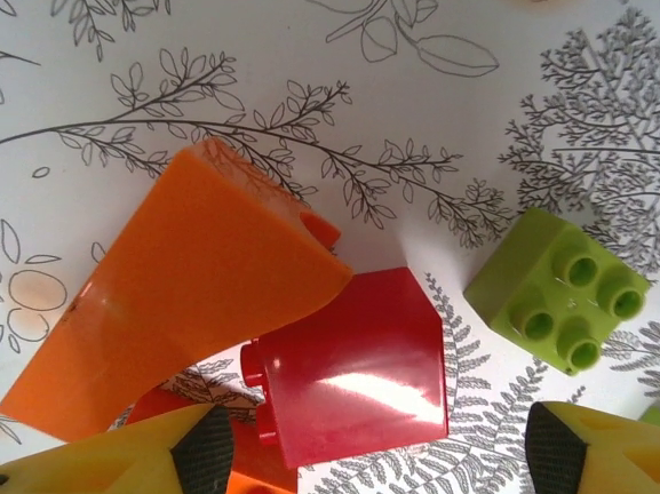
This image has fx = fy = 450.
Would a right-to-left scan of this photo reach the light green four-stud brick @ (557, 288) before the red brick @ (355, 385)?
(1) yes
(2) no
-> (1) yes
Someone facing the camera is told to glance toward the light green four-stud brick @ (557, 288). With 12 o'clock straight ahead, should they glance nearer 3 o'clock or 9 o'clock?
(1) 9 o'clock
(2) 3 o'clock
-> (1) 9 o'clock
